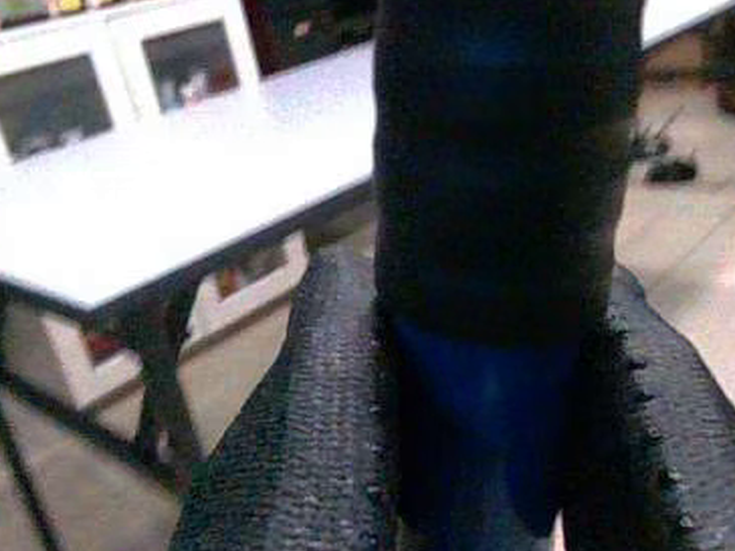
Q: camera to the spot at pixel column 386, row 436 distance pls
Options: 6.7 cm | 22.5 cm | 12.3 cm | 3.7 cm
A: 6.7 cm
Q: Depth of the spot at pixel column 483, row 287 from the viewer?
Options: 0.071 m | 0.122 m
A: 0.071 m
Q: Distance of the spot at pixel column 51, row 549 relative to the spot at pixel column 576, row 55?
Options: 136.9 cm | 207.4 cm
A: 136.9 cm
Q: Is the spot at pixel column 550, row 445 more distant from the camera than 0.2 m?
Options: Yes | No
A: No
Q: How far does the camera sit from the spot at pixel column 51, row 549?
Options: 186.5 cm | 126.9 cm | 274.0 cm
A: 126.9 cm
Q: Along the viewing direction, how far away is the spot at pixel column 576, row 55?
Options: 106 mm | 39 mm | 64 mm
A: 64 mm
